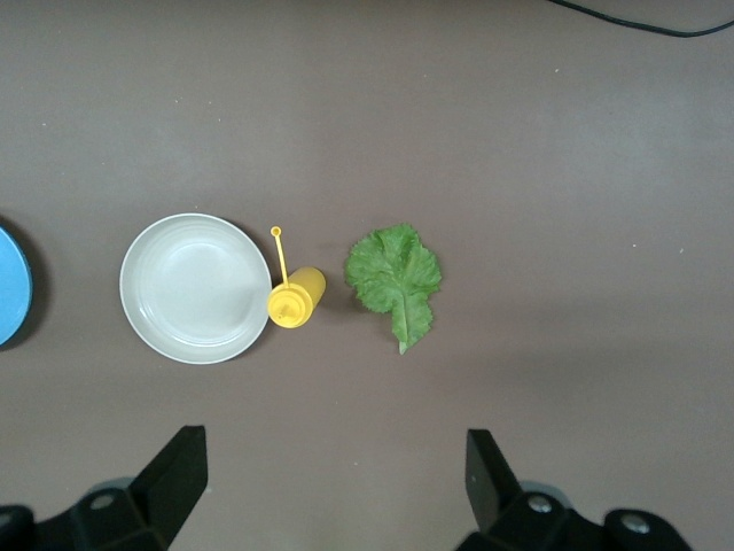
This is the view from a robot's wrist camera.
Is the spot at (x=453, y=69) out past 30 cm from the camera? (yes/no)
yes
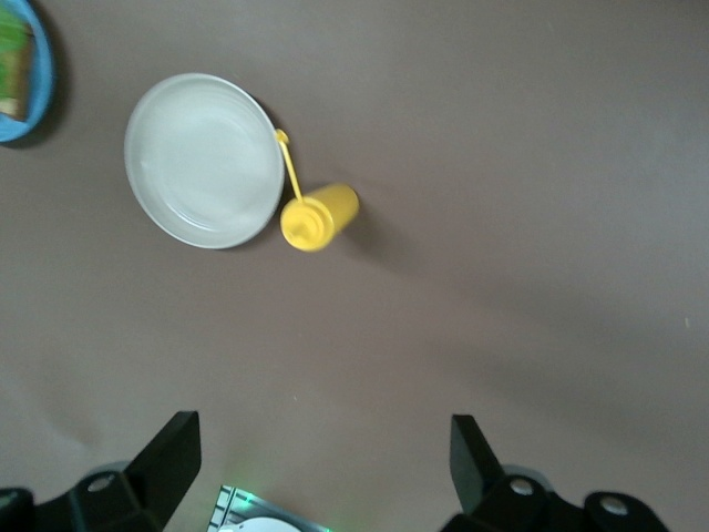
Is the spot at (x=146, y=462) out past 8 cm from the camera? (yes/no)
yes
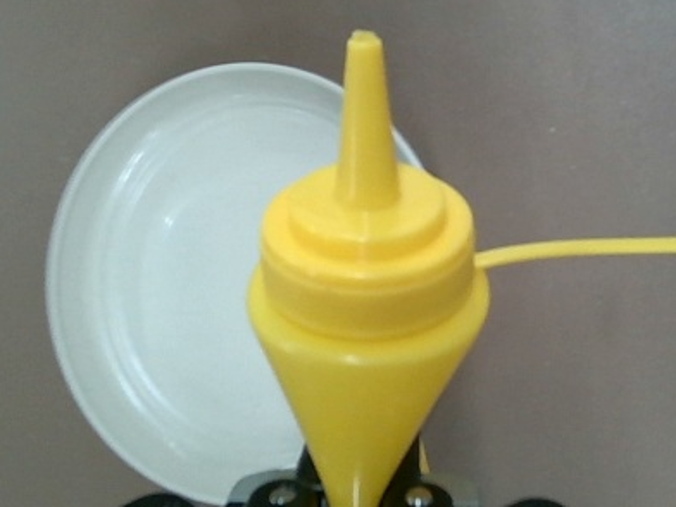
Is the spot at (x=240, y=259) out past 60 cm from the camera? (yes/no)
no
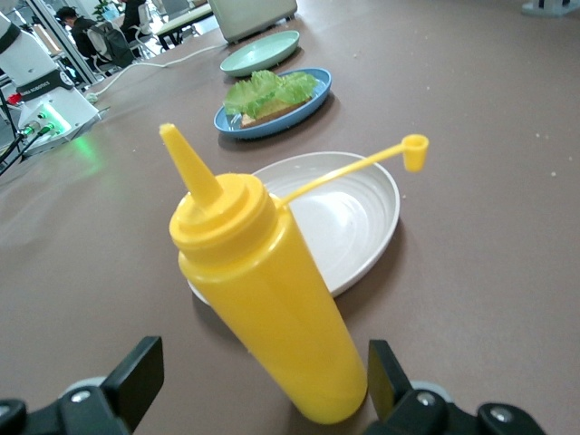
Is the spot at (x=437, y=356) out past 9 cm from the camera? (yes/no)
yes
